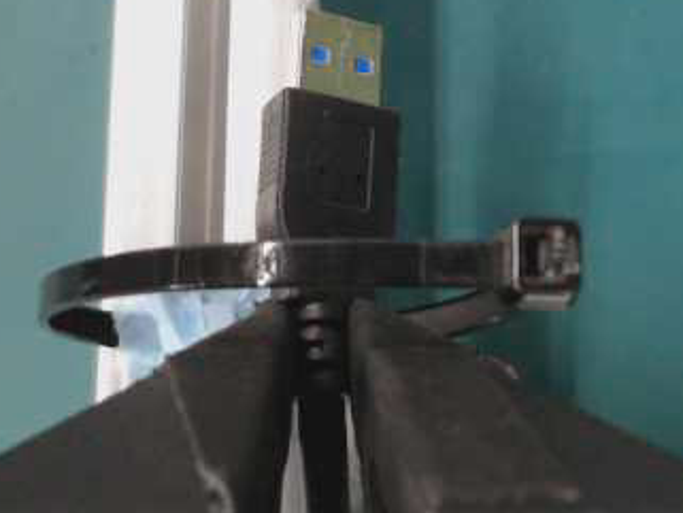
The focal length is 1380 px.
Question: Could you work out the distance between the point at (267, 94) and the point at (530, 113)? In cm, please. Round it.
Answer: about 5 cm

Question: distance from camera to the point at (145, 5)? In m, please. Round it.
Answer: about 0.20 m

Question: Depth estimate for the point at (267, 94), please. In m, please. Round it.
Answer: about 0.20 m

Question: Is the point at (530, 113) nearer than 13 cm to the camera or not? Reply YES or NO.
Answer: NO

